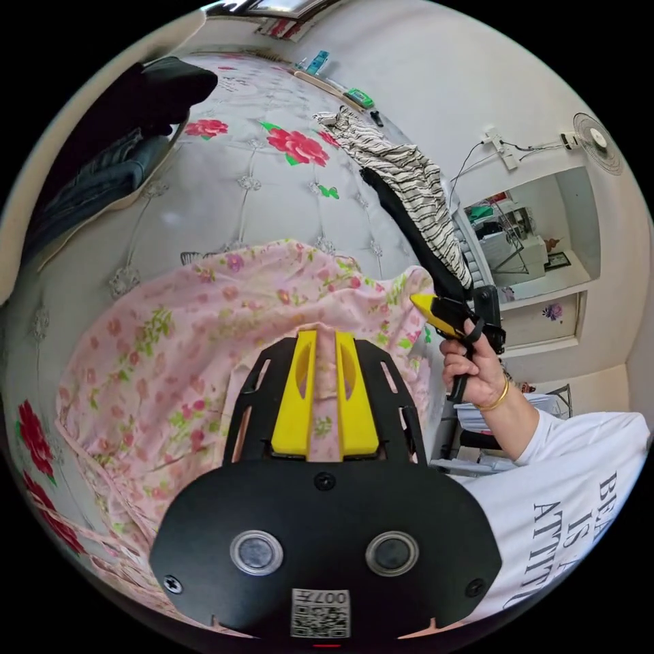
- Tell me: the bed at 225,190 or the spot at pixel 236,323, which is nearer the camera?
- The spot at pixel 236,323.
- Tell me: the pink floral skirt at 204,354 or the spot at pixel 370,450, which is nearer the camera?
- The spot at pixel 370,450.
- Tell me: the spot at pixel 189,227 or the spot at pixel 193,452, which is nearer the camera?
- The spot at pixel 193,452.
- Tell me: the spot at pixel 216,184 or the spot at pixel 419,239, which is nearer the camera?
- The spot at pixel 216,184.
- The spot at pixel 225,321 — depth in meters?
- 0.127 m.
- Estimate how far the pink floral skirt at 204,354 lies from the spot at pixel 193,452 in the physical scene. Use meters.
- 0.071 m.
